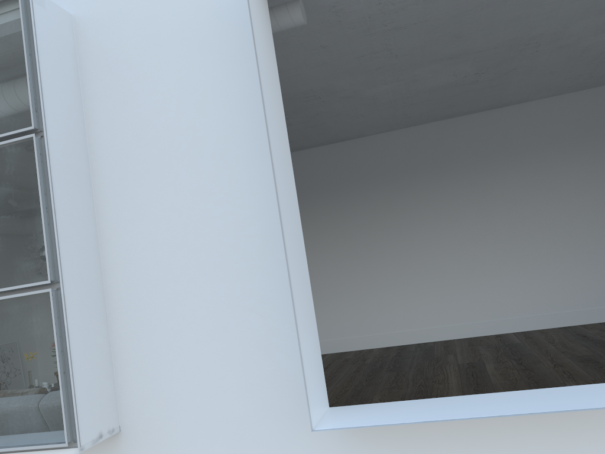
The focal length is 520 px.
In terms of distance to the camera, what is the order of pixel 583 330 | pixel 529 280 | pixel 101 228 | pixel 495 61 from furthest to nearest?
pixel 529 280
pixel 583 330
pixel 495 61
pixel 101 228

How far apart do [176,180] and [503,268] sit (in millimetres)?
5973

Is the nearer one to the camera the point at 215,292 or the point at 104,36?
the point at 215,292

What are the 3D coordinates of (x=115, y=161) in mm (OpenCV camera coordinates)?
(-1041, -367, 2917)

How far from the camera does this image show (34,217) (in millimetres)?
19418

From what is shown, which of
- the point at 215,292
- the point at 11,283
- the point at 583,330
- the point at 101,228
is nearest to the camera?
the point at 215,292

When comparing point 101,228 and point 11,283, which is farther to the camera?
point 11,283

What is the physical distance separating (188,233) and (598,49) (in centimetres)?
535

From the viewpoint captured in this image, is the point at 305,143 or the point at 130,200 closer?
the point at 130,200

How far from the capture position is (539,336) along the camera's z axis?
22.4 ft

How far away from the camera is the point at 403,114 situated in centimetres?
725

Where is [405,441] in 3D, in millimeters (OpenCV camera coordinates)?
(481, 999, 2444)

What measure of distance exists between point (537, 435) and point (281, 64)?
12.4 ft

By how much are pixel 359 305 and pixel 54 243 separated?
5565 millimetres

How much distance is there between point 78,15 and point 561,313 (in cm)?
693

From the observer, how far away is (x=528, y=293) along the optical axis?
7.43 metres

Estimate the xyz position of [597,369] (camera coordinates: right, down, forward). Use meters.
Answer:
(2.68, 1.29, 4.76)

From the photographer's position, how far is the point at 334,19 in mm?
4203

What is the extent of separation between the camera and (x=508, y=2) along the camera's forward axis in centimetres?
436

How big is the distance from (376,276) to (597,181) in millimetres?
3355

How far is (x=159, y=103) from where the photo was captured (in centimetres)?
287

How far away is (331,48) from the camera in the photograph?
4.74m

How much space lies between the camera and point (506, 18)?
467 centimetres
